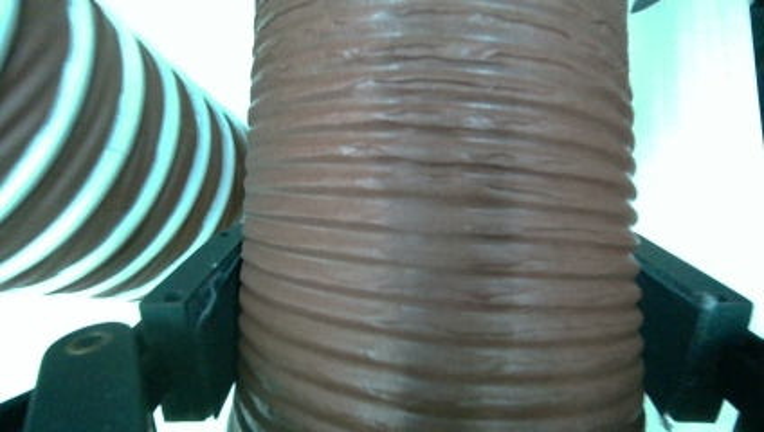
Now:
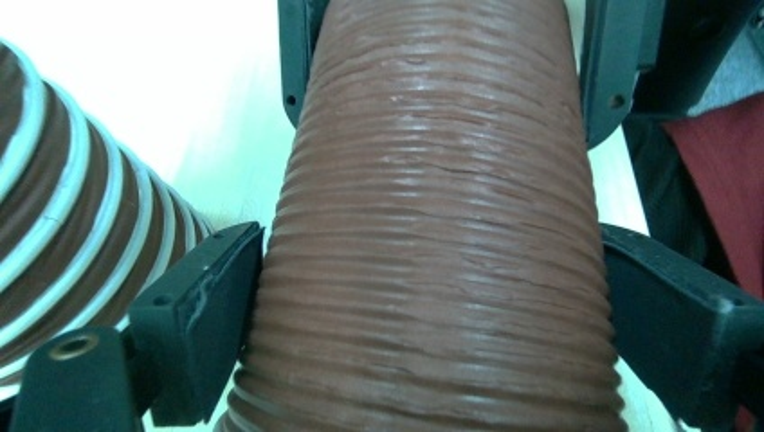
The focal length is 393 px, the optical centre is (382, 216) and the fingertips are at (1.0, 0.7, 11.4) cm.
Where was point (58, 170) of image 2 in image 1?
[116, 97]
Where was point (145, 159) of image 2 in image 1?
[198, 82]
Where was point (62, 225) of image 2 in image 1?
[127, 156]
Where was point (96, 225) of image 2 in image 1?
[159, 155]
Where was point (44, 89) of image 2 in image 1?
[90, 8]
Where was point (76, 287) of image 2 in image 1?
[149, 215]
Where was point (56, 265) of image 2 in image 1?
[128, 195]
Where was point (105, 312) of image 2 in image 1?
[177, 238]
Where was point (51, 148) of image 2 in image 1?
[106, 74]
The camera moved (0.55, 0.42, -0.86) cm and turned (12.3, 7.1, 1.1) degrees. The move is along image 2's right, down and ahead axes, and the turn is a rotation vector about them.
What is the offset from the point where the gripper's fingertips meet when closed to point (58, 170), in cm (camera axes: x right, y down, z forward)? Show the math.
In image 1: (116, 97)
Lens distortion: small
Without the rotation = (116, 97) rotated by (-12.3, -7.1, -1.1) degrees = (50, 184)
Shift in y = 184 - 170 = 14 px
Pixels from centre = 184 - 216 = -32 px
Depth = (focal length * move down - pixels from centre * move ahead) / shift = (393 * 0.42 - (-32) * (-0.86)) / 14 = (165.06 - 27.52) / 14 = 137.54 / 14 = 9.8 cm
Right of the camera = (x - centre x) * depth / focal length = (58 - 382) * 9.8 / 393 = -8.1 cm
Down from the camera = (y - centre y) * depth / focal length = (170 - 216) * 9.8 / 393 = -1.1 cm
From the fingertips = (right, down, depth) - fingertips = (-8.1, -1.1, 9.8) - (1.0, 0.7, 11.4) = (-9.1, -1.8, -1.6) cm
Between the fingers? no
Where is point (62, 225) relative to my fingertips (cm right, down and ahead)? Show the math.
In image 1: (127, 156)
Lens distortion: small
Without the rotation = (127, 156) rotated by (-12.3, -7.1, -1.1) degrees = (54, 245)
Shift in y = 245 - 225 = 20 px
Pixels from centre = 245 - 216 = 29 px
Depth = (focal length * move down - pixels from centre * move ahead) / shift = (393 * 0.42 - 29 * (-0.86)) / 20 = (165.06 - (-24.94)) / 20 = 190 / 20 = 9.5 cm
Right of the camera = (x - centre x) * depth / focal length = (62 - 382) * 9.5 / 393 = -7.7 cm
Down from the camera = (y - centre y) * depth / focal length = (225 - 216) * 9.5 / 393 = 0.2 cm
From the fingertips = (right, down, depth) - fingertips = (-7.7, 0.2, 9.5) - (1.0, 0.7, 11.4) = (-8.7, -0.5, -1.9) cm
Between the fingers? no
